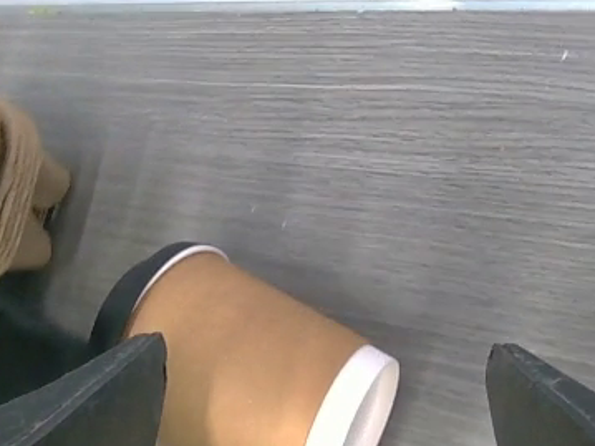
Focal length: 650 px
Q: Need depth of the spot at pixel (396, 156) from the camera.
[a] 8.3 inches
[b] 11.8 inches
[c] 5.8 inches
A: b
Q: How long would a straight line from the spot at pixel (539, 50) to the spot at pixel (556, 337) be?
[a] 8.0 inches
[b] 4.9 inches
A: b
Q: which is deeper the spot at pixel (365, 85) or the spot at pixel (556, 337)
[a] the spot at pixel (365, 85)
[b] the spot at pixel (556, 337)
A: a
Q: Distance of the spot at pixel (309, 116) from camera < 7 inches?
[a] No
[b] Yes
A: a
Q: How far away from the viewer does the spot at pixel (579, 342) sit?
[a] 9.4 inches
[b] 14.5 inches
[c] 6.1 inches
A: a
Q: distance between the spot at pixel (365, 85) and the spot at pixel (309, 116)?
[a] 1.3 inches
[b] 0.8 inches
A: a
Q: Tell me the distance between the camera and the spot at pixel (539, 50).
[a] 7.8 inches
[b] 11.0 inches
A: b
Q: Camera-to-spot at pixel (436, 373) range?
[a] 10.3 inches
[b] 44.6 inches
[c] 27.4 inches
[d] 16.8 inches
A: a
